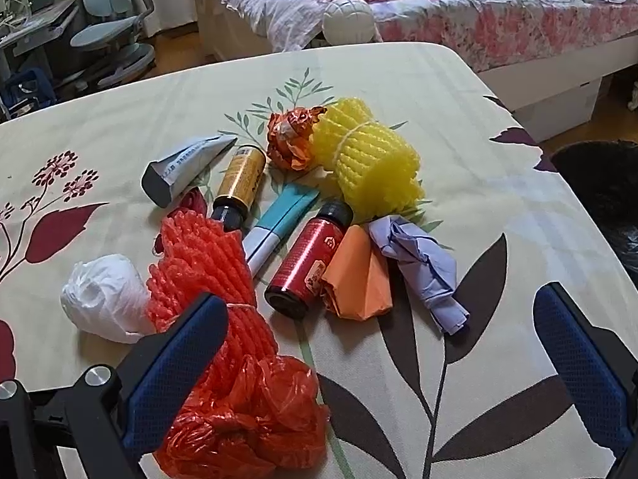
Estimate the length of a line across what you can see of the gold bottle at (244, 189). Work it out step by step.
True size ≈ 2.6 cm
Edge pixels: (221, 180), (258, 194)
Size in pixels = sqrt((258 - 221)^2 + (194 - 180)^2) = 40 px
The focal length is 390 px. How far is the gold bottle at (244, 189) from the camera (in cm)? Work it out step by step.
Depth = focal length * true size / size in pixels = 390 * 2.6 / 40 = 25.4 cm
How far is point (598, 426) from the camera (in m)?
0.062
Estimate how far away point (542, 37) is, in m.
0.990
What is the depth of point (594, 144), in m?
0.431
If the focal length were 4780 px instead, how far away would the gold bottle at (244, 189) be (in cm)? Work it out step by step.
Depth = focal length * true size / size in pixels = 4780 * 2.6 / 40 = 310.7 cm
